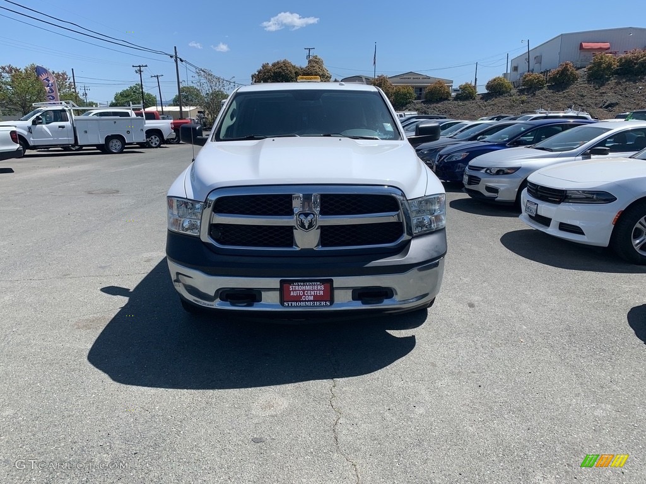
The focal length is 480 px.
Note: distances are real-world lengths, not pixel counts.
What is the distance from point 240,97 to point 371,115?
4.56ft

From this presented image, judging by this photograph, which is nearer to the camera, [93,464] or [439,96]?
[93,464]

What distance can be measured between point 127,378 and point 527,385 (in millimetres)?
2610

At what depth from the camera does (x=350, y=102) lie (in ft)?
16.2

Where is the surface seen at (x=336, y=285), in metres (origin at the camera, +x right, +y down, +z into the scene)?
(0.09, 0.28, 3.07)

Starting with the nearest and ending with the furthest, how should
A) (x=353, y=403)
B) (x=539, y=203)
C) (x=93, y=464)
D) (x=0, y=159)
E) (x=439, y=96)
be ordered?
(x=93, y=464) → (x=353, y=403) → (x=539, y=203) → (x=0, y=159) → (x=439, y=96)

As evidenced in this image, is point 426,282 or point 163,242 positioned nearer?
point 426,282

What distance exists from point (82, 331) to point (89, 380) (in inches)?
32.8

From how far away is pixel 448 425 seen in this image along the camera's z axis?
8.94 feet

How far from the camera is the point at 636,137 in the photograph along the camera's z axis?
809cm

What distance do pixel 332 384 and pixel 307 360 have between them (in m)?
0.34

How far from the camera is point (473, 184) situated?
8852mm

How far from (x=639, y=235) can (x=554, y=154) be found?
3352 millimetres

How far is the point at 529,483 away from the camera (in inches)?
90.0

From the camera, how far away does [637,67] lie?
49719 mm

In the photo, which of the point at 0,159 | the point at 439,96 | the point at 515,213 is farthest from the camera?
the point at 439,96

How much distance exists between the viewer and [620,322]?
3.98 metres

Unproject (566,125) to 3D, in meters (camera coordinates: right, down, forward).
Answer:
(5.27, -2.53, 10.39)

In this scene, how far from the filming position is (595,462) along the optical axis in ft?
7.93

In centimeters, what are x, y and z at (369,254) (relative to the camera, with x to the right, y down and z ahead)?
(31, 8, 314)

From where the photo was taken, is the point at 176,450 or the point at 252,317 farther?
the point at 252,317

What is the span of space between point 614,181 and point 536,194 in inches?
36.8

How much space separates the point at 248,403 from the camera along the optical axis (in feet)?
9.62
